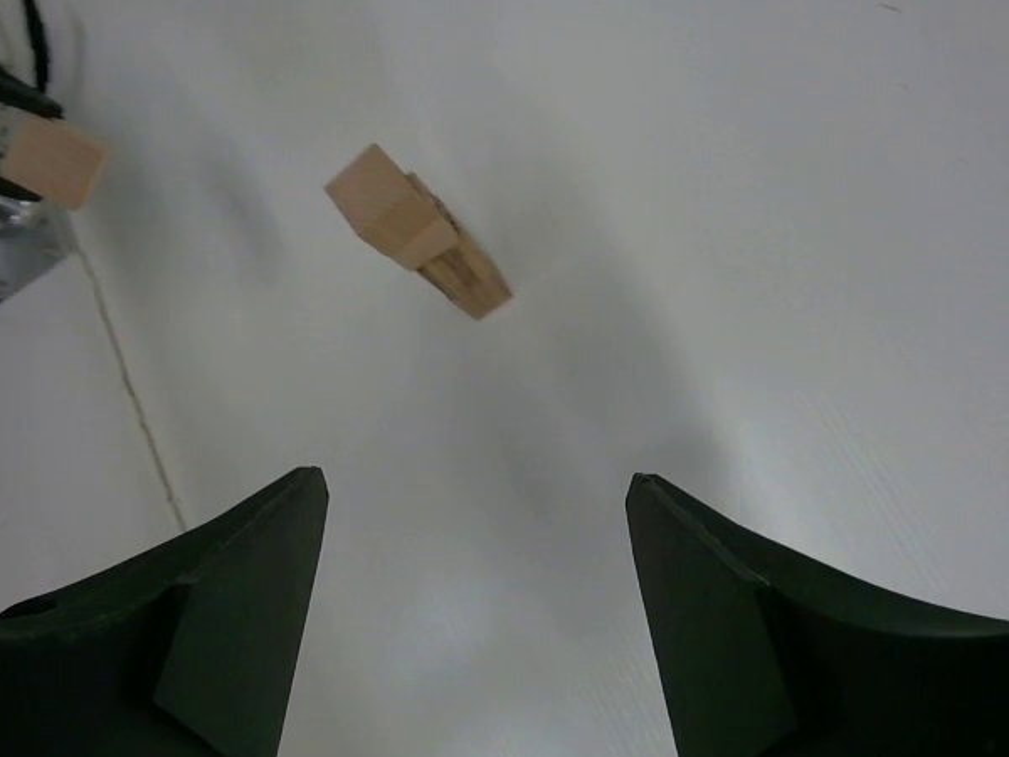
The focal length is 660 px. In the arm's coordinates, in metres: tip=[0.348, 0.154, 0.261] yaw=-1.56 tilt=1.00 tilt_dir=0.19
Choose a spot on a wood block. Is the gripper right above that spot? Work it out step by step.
Wood block: at (54, 158)
Where the gripper would land: (592, 485)
Offset right in the picture ≈ -0.200 m
Offset up in the picture ≈ 0.138 m
Picture right, in the arm's axes = (cos(yaw), sin(yaw)) = (cos(-1.56), sin(-1.56)) = (0.011, -1.000)
Picture up, in the arm's axes = (-sin(yaw), cos(yaw)) = (1.000, 0.011)
Move = offset right × picture right + offset up × picture up = -0.200 × (0.011, -1.000) + 0.138 × (1.000, 0.011) = (0.136, 0.202) m
Target = tip + move = (0.348, 0.154) + (0.136, 0.202) = (0.484, 0.356) m
Distance to move = √(0.136² + 0.202²) = 0.244 m
Lined up (within 0.02 m)? 0.244 ≥ 0.02, so no
